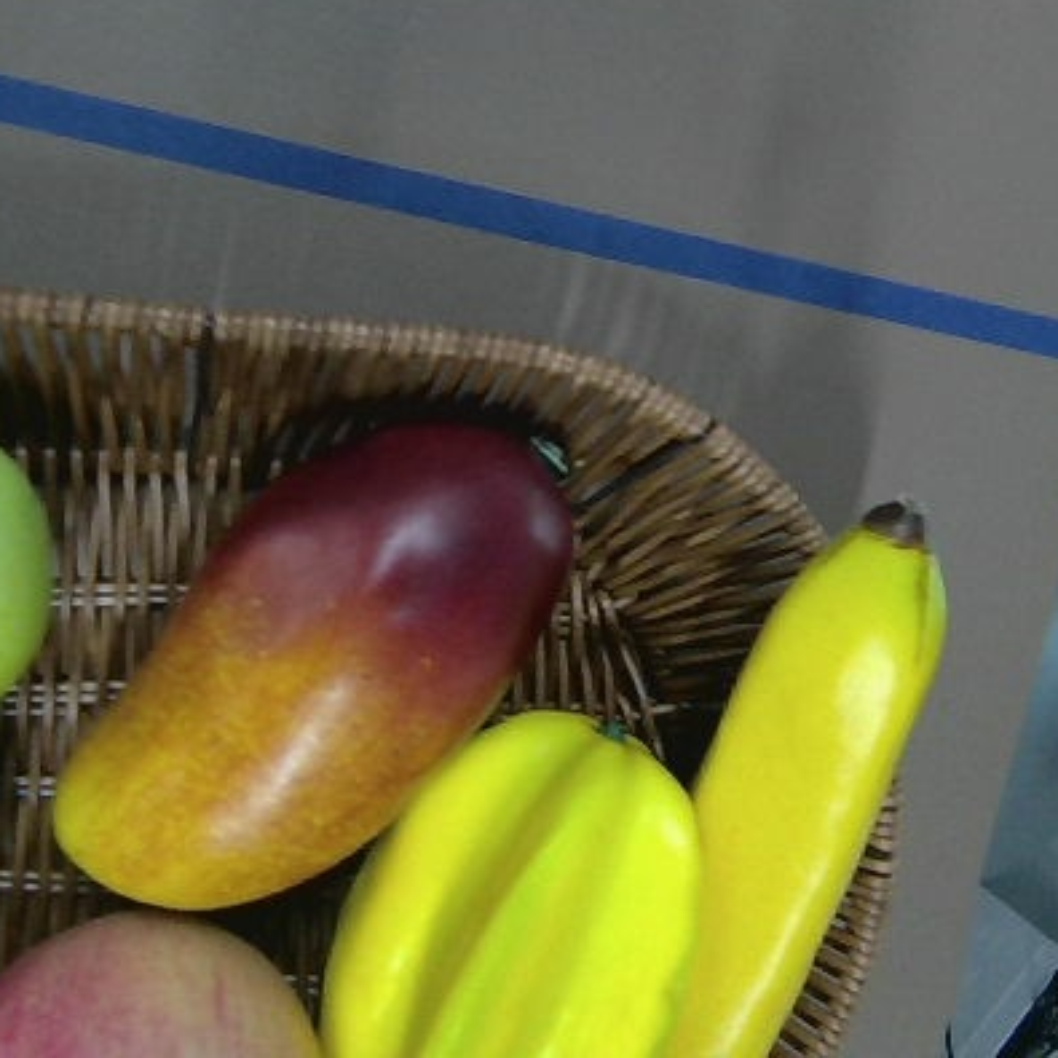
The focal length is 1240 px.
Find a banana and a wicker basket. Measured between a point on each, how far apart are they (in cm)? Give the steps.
Banana: pixel (831, 689), depth ≈ 24.0 cm
Wicker basket: pixel (148, 416), depth ≈ 26.4 cm
Difference in the image plane ≈ 14.8 cm
Depth difference = 26.4 − 24.0 = 2.4 cm
Straight-line distance = √(difference in the image plane² + depth difference²) = √(14.8² + 2.4²) = 15.0 cm
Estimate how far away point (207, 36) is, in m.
0.277
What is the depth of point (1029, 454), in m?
0.326
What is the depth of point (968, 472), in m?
0.324
